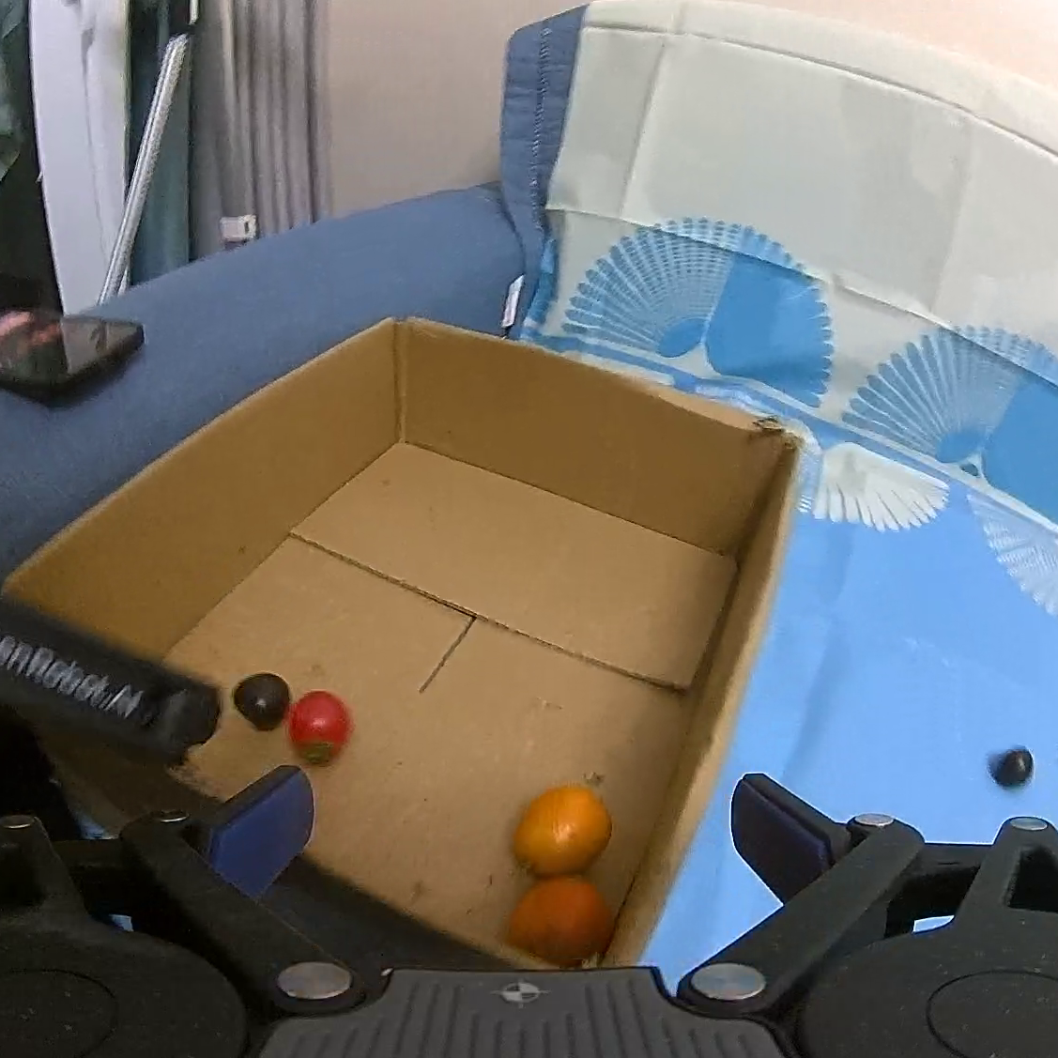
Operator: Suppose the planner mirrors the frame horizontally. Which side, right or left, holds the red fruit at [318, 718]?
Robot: Right
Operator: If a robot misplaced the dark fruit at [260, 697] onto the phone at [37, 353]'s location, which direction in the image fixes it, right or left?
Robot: Right
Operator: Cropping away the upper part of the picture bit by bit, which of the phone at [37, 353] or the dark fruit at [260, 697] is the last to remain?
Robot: The dark fruit
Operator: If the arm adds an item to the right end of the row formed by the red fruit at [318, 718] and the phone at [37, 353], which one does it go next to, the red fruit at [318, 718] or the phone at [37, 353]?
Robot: The red fruit
